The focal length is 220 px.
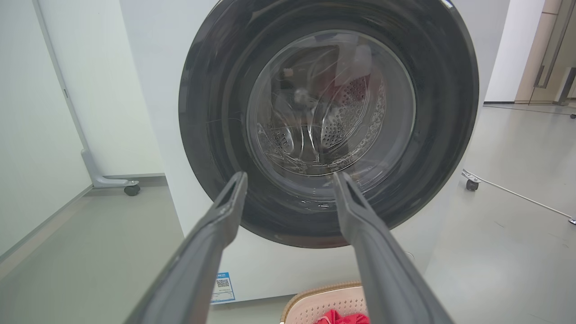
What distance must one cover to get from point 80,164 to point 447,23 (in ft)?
5.004

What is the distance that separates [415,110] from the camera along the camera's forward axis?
1.260 ft

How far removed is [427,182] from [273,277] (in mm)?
407

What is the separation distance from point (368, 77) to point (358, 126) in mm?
92

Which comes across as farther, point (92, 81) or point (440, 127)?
point (92, 81)

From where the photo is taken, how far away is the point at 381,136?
431 millimetres

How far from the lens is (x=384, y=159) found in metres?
0.440

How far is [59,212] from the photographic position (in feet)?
3.067

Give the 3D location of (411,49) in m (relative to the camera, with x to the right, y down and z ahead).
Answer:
(0.184, -0.183, 0.321)

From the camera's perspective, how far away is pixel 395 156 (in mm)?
429

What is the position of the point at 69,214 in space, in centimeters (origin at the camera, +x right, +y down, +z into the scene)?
(-100.5, 19.6, 94.7)

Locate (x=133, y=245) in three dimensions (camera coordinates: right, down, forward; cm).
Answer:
(-57.5, 27.4, 78.8)

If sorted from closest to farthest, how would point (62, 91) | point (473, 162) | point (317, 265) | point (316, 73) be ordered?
1. point (316, 73)
2. point (317, 265)
3. point (62, 91)
4. point (473, 162)

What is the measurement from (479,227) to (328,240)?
780mm

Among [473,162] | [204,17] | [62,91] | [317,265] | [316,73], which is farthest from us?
[473,162]

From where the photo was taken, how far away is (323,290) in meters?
0.485

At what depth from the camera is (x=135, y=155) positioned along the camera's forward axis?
1.142 meters

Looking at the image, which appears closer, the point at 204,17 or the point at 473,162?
the point at 204,17

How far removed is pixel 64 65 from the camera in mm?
907

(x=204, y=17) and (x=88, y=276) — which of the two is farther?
(x=88, y=276)

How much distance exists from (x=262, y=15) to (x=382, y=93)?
0.780ft

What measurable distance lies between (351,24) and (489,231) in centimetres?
96.7

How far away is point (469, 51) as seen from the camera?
0.314m
